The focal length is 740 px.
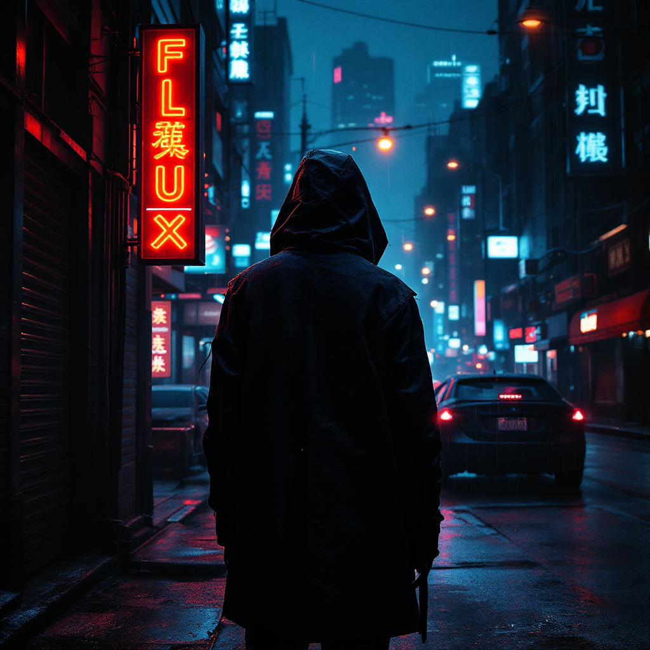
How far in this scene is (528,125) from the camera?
44219 mm

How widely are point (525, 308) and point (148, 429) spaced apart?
3854 centimetres

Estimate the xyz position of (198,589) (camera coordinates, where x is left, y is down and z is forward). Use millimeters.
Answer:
(918, 1926, 5395)

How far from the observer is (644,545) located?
6.41 m

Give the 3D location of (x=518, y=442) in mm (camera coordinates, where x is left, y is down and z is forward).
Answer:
(-2433, 1469, 9289)

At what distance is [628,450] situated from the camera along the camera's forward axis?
1566 cm

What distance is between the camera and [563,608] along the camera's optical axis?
466cm

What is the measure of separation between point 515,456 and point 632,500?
1.43 meters

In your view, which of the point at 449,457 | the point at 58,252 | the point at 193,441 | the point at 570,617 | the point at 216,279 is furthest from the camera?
the point at 216,279

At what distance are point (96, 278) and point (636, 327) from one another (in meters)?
19.8

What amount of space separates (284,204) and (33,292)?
3.31 meters

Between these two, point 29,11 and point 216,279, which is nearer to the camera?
point 29,11

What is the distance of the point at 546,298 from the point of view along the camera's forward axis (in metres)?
38.2

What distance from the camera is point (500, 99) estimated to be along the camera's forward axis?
49.2 metres

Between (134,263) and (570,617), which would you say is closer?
(570,617)

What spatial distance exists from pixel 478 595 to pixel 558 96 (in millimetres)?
35225

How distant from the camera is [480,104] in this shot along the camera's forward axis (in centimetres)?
6047

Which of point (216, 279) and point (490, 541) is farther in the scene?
point (216, 279)

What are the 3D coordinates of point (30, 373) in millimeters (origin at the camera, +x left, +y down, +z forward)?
(2062, 340, 5180)

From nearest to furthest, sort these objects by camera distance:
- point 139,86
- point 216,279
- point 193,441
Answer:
point 139,86 → point 193,441 → point 216,279

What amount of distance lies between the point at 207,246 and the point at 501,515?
15988 millimetres

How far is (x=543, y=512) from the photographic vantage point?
8.16 m

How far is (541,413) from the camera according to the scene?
9.37m
